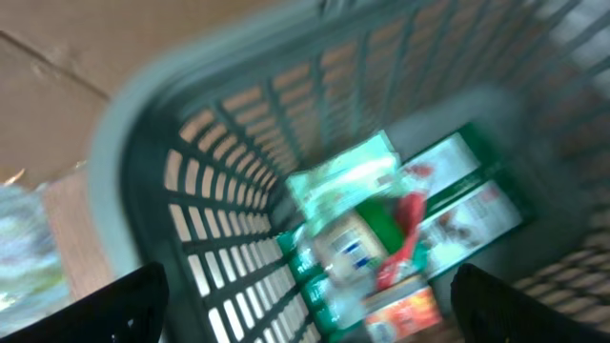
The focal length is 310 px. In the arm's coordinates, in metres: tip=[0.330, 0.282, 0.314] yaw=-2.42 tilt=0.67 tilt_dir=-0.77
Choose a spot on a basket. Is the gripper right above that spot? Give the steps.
Basket: pixel (318, 74)
Where the gripper would land: (320, 249)
Error right in the picture ≈ 0.002 m
Error up in the picture ≈ 0.126 m
Picture right, in the arm's axes = (cos(yaw), sin(yaw)) = (cos(-2.42), sin(-2.42)) = (-0.751, -0.661)
Picture up, in the arm's axes = (-sin(yaw), cos(yaw)) = (0.661, -0.751)
Move = error right × picture right + error up × picture up = 0.002 × (-0.751, -0.661) + 0.126 × (0.661, -0.751) = (0.082, -0.096) m
New position = tip + move = (0.330, 0.282) + (0.082, -0.096) = (0.412, 0.186) m
Length of the move = √(0.082² + (-0.096)²) = 0.126 m
Lined up (within 0.02 m)? 0.126 ≥ 0.02, so no
